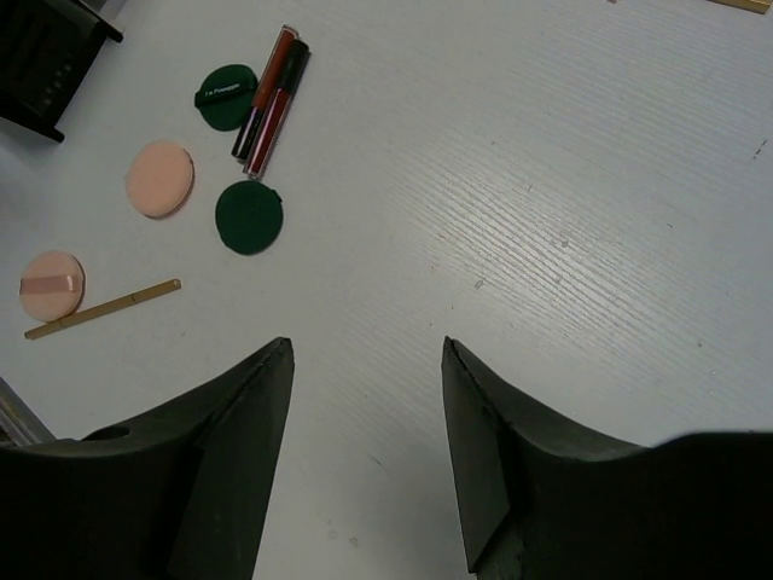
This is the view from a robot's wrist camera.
Input: Looking at the image, how far left or right of the fingertips is the dark green disc at (248, 212)?
A: 3.8in to the right
B: 3.8in to the left
Output: B: 3.8in to the left
Input: In this image, is the thin wooden stick at (157, 290) less than 6in from the tips of the fingers?
A: Yes
B: No
Output: B: No
Input: How far does the camera sit from the dark green disc at (248, 212)?
A: 13.5in
B: 27.4in
C: 6.6in
Output: A: 13.5in
